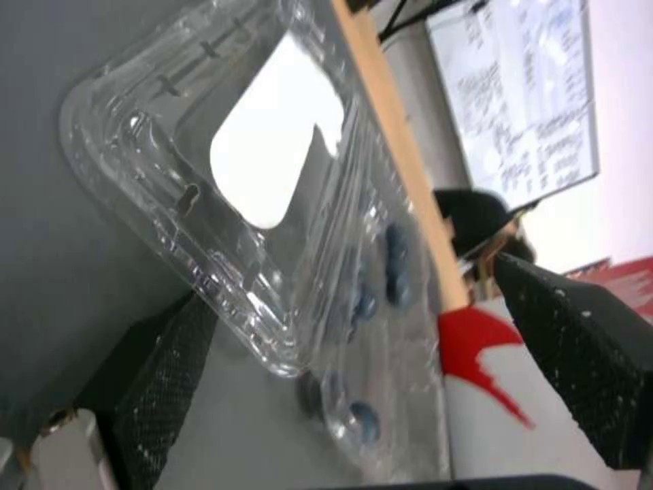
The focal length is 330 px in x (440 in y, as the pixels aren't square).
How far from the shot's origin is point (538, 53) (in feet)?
7.318

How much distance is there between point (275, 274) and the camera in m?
0.158

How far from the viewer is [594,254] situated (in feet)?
9.355

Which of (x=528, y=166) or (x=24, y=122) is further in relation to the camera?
(x=528, y=166)

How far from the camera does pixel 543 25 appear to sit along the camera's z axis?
2.147 meters

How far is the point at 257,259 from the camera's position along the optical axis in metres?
0.149

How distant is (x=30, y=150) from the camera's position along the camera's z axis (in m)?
0.083

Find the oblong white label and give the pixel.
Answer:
[272, 158]

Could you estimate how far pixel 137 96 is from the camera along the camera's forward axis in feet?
0.375

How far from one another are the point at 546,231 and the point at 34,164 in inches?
134.90

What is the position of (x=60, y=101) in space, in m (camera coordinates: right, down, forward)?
(-0.075, -0.031, 0.092)

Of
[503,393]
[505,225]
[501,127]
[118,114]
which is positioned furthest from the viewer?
[501,127]

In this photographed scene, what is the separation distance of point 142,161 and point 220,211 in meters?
0.033

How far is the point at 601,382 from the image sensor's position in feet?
0.241

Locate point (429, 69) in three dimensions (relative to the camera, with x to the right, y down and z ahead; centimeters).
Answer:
(82.5, -106.9, 263.9)

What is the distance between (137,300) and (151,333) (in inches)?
0.73

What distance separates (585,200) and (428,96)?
55.72 inches

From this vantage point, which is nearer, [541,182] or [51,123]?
[51,123]
